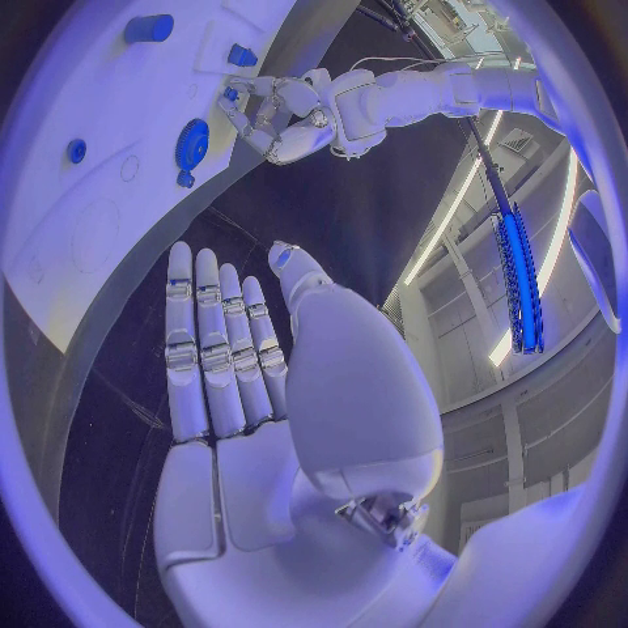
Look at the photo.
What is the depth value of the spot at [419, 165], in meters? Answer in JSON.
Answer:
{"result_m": 0.732}
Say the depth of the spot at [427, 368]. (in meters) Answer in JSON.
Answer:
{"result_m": 1.751}
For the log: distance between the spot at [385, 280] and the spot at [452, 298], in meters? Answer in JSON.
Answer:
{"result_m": 1.937}
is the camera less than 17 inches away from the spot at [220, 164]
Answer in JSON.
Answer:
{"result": true}
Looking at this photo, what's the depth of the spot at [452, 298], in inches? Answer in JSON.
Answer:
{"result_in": 85.6}
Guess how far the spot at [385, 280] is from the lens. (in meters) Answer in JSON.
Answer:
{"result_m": 1.176}
